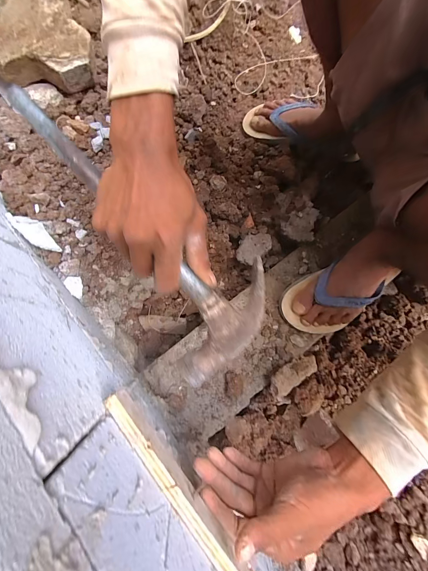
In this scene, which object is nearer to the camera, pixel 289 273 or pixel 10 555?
pixel 10 555

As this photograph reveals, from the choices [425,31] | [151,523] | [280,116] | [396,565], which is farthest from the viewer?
[280,116]

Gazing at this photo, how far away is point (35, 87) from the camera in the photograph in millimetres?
417

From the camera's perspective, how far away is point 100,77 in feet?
1.496

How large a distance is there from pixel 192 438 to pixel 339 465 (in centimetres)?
22.8

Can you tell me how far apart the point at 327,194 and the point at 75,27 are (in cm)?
61.3

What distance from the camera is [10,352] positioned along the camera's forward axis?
0.542 feet

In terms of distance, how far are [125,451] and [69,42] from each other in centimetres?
60.8

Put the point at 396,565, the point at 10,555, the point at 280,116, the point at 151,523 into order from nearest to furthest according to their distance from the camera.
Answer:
the point at 10,555 → the point at 151,523 → the point at 396,565 → the point at 280,116

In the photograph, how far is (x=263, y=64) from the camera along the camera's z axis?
2.025ft

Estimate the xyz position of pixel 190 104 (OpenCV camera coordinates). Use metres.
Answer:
(-0.053, -0.389, 0.508)

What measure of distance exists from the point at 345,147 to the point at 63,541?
0.691m

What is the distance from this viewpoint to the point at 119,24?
0.164 meters

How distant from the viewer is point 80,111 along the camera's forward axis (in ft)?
1.501

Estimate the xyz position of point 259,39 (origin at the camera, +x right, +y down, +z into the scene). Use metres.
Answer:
(0.115, -0.649, 0.630)

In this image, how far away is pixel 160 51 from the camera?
17.8cm

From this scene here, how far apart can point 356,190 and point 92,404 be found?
2.218 feet

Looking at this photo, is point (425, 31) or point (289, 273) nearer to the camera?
point (425, 31)

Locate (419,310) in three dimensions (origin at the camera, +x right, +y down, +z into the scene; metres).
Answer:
(0.372, 0.034, 0.548)

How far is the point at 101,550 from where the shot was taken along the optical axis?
140 mm

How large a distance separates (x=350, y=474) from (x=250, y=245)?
0.349 meters

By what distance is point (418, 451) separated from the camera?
11.97 inches

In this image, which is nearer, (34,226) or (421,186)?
(421,186)
